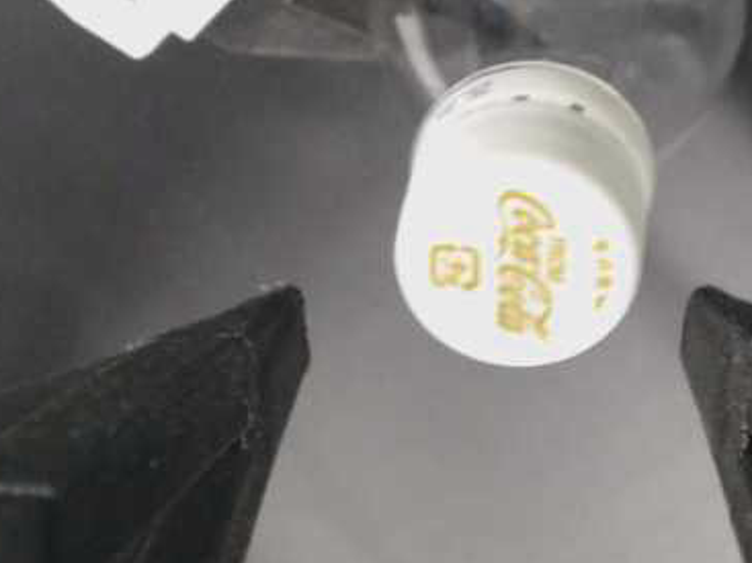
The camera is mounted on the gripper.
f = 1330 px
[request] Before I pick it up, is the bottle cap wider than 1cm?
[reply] yes
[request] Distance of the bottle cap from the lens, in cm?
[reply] around 15.9cm
